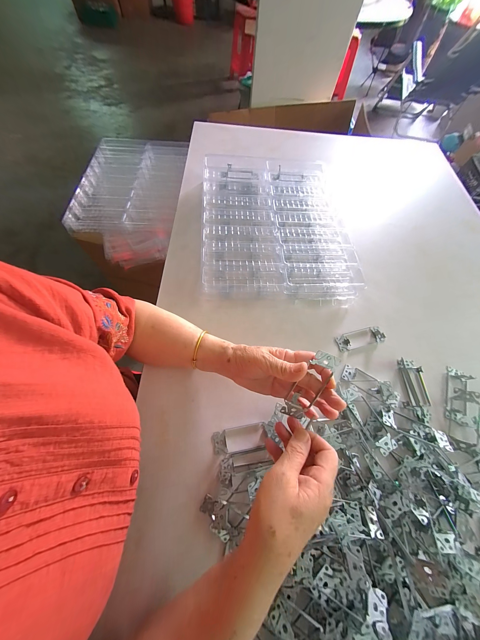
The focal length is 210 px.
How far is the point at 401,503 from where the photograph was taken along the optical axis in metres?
0.289

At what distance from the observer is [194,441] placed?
0.349 meters

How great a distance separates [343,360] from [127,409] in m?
0.380

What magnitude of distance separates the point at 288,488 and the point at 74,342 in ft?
0.886

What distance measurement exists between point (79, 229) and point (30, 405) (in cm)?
64.0

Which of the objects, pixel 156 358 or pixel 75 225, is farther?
pixel 75 225

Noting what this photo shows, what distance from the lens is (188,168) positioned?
0.670 m

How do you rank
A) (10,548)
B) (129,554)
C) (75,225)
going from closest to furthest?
1. (10,548)
2. (129,554)
3. (75,225)

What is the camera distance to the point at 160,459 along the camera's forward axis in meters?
0.340

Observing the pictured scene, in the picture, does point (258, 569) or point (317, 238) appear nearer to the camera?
point (258, 569)

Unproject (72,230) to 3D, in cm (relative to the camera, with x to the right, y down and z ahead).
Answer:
(-49.2, -26.2, 61.6)

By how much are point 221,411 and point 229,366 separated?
10.3 centimetres

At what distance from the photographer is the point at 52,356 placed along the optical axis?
21.5 centimetres

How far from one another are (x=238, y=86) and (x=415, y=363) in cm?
248.6

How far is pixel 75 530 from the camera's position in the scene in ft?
0.625

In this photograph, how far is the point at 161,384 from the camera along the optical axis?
1.245 ft

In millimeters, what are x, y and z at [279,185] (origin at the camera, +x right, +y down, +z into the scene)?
(110, -375, 588)

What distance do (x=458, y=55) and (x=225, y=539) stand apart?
2.508 meters

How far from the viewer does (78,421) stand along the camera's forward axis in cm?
20.3

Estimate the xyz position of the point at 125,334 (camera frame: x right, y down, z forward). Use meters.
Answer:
(-0.183, 0.024, 0.336)

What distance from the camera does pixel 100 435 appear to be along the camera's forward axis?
21.9 cm

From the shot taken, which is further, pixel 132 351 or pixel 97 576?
pixel 132 351

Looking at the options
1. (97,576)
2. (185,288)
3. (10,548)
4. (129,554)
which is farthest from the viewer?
(185,288)
